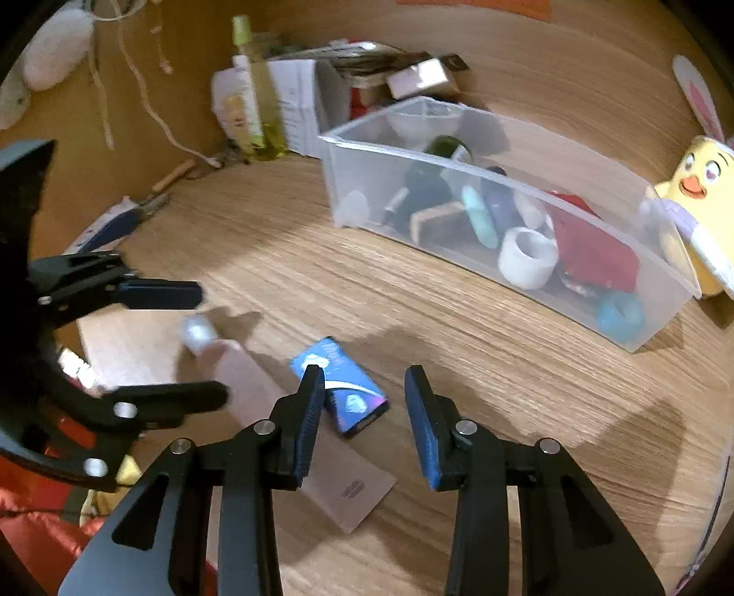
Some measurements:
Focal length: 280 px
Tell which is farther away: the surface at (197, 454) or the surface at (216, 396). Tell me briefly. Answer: The more distant is the surface at (216, 396).
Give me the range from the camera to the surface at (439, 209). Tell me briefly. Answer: 15.9 centimetres or so.
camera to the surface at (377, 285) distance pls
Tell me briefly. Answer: The depth is 18.3 centimetres.
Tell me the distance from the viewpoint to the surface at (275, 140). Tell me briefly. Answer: Close to 32.5 centimetres.
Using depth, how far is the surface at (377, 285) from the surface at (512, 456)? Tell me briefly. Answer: 13.4 centimetres or so.
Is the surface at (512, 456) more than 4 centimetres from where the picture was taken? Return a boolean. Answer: True
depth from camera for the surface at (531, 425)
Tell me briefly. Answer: Close to 11.7 centimetres.
